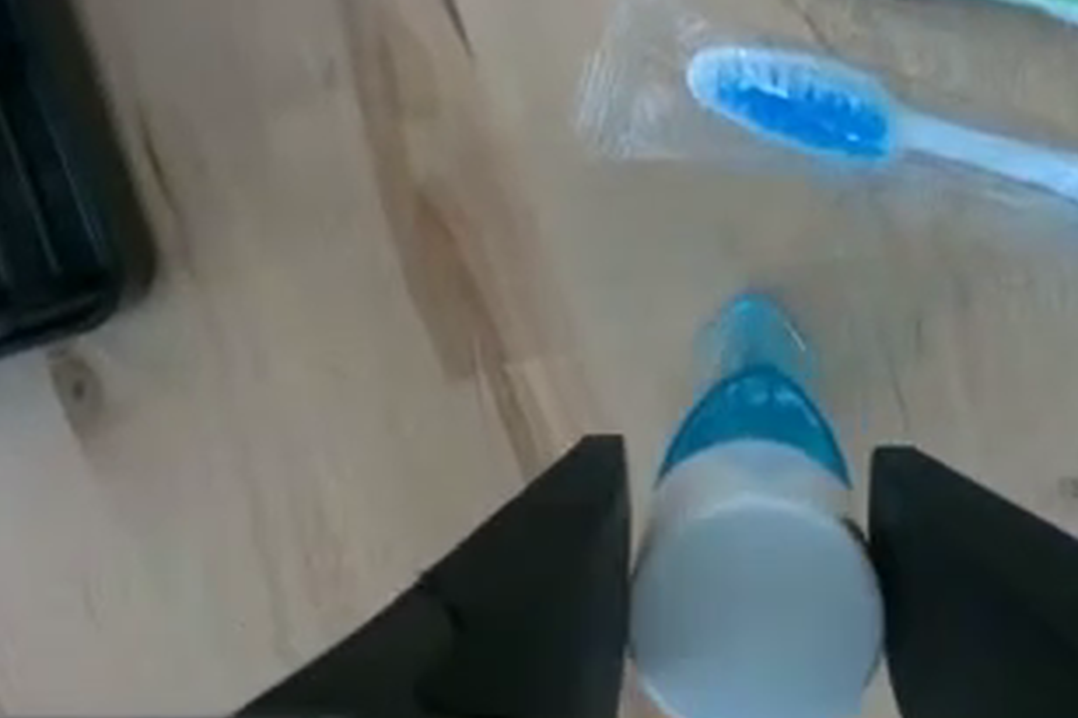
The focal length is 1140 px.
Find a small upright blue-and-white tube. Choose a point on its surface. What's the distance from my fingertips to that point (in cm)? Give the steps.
Where the fingertips would meet: pixel (752, 489), depth: about 11.0 cm
Small upright blue-and-white tube: pixel (747, 541), depth: about 9.5 cm
Forward = object depth - fingertip depth = 9.5 - 11.0 = -1.5 cm
Right of the fingertips: about -0.2 cm
Down from the fingertips: about 0.2 cm
Distance = sqrt(forward^2 + right^2 + down^2) = sqrt((-1.5)^2 + (-0.2)^2 + 0.2^2) = 1.5 cm
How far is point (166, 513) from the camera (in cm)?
19.6
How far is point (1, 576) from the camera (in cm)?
19.9
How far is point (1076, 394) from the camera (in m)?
0.18
